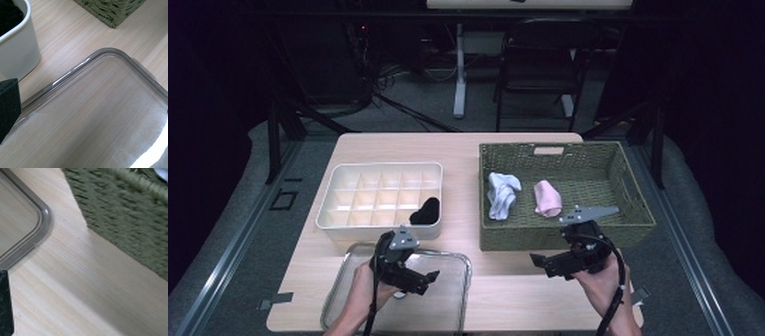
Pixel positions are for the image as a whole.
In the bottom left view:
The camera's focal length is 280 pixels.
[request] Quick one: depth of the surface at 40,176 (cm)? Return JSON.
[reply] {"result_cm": 33.1}
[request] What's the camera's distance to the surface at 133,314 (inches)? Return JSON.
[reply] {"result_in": 9.4}
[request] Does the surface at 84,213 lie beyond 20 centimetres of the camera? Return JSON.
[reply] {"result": true}
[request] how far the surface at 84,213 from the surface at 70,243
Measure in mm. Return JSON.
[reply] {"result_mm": 38}
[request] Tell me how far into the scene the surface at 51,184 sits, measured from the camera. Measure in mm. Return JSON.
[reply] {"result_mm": 323}
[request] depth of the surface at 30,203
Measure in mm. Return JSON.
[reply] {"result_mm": 317}
